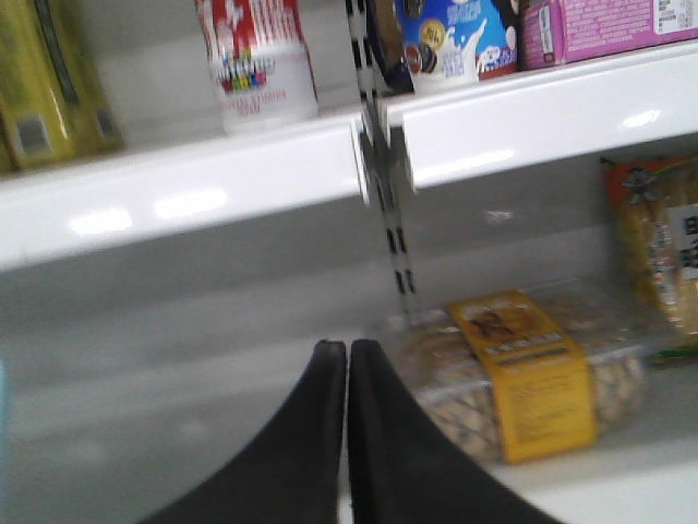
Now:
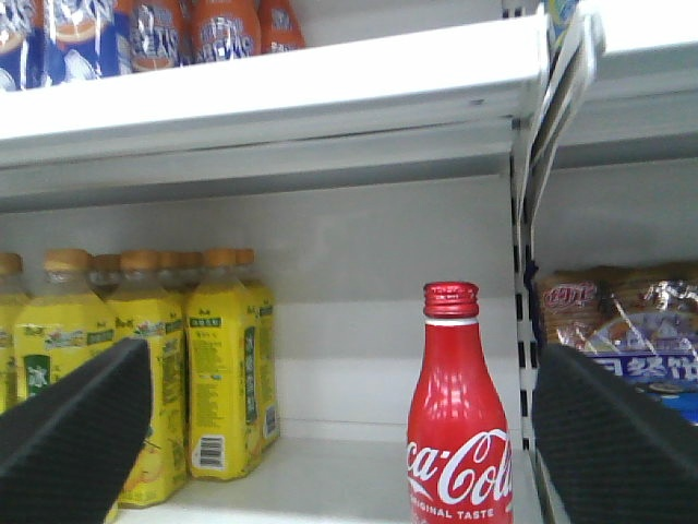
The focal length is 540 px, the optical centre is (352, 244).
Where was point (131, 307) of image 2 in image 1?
out of view
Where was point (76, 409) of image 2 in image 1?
on the gripper
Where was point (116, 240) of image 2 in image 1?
out of view
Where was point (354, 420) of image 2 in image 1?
[198, 109]
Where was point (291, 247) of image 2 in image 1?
out of view
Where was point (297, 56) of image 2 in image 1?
out of view
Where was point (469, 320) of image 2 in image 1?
out of view
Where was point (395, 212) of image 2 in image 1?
out of view
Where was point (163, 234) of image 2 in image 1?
out of view
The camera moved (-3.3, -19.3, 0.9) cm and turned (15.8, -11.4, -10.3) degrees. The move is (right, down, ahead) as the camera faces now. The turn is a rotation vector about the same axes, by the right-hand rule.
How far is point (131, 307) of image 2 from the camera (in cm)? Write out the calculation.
Match in image 1: out of view, so can't triangulate
Estimated depth: about 47.3 cm
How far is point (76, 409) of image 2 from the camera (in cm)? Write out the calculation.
Match in image 1: it moves with the camera, so can't triangulate
Estimated depth: about 8.9 cm
